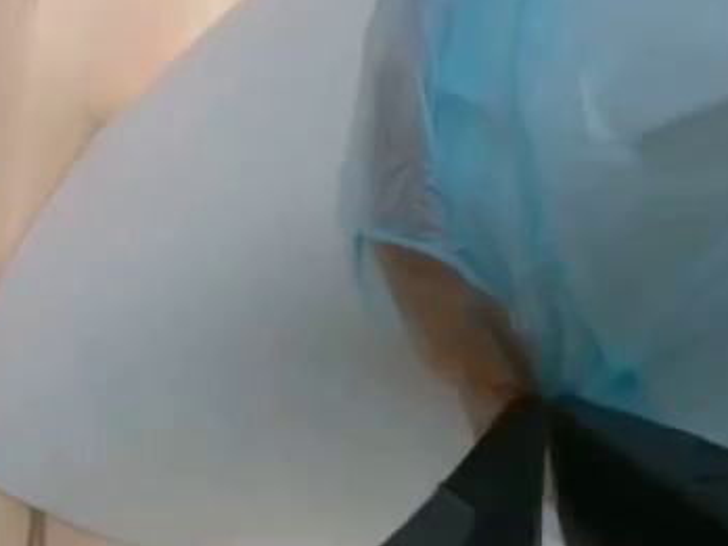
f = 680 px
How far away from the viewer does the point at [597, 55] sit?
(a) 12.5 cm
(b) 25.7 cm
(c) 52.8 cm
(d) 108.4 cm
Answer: (a) 12.5 cm
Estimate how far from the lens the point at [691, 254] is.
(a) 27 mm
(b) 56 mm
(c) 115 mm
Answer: (c) 115 mm
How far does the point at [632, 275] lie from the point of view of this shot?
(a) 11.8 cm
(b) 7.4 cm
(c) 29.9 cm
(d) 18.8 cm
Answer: (a) 11.8 cm
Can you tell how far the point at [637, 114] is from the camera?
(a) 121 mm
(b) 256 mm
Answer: (a) 121 mm
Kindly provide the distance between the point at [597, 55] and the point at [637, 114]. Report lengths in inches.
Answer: 0.5 in
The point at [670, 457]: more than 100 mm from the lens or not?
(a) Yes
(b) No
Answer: (b) No
